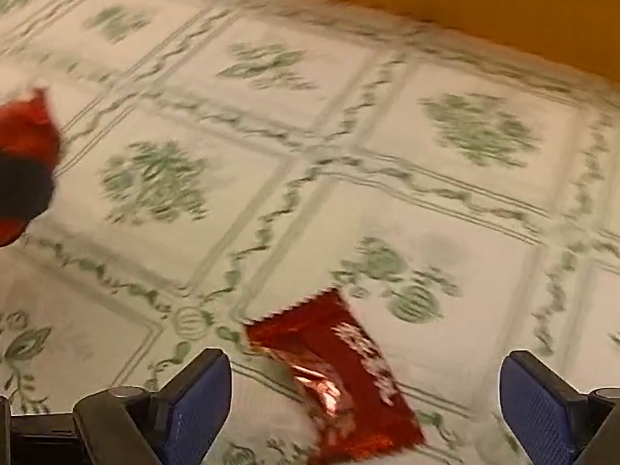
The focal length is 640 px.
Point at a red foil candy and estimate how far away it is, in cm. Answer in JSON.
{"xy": [364, 419], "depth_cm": 16.7}
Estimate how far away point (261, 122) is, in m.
0.265
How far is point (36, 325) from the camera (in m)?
0.192
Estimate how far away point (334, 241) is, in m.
0.222
